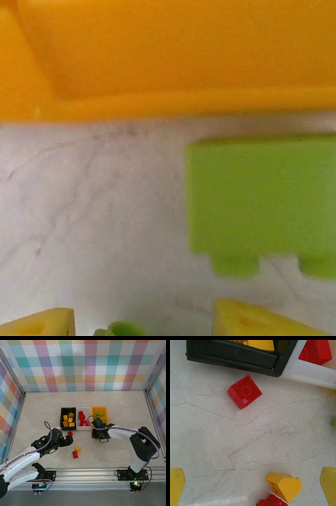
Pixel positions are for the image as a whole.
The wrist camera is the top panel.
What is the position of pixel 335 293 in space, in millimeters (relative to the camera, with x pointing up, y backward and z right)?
(-30, -99, 39)

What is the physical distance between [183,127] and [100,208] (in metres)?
0.030

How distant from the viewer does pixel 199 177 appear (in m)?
0.070

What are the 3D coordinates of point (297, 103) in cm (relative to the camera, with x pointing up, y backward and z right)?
(1.0, -6.5, 2.0)

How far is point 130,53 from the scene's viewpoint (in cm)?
6.0

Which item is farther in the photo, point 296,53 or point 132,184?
point 132,184

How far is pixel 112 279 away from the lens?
0.352 feet

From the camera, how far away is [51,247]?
10.9 cm

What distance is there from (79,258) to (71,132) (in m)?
0.034

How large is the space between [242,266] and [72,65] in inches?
1.74

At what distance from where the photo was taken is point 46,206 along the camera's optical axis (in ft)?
0.354

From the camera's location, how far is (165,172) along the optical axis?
102 millimetres

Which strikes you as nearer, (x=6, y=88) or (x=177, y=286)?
(x=6, y=88)

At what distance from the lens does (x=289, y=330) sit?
0.251ft

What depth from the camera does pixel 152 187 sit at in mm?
103
